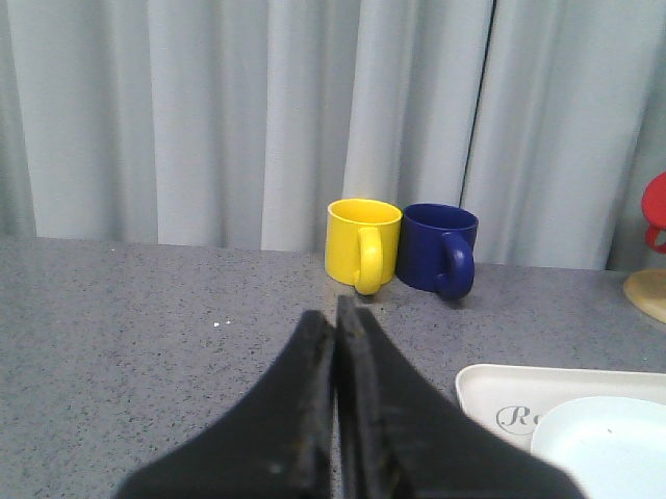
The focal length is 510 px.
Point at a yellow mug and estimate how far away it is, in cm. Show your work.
Pixel: (364, 226)
Edges: (325, 244), (396, 248)
Apparent span = √((396 − 325)² + (248 − 244)²) = 71 px
True span ≈ 8.5 cm
Depth = focal length × true span / apparent span = 510 × 8.5 / 71 = 61.1 cm
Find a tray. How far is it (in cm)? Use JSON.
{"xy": [505, 397], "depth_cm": 42.9}
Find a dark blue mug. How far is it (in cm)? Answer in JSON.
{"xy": [438, 233], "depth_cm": 57.0}
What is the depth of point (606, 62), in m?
0.593
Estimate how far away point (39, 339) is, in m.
0.469
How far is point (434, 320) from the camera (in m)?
0.541
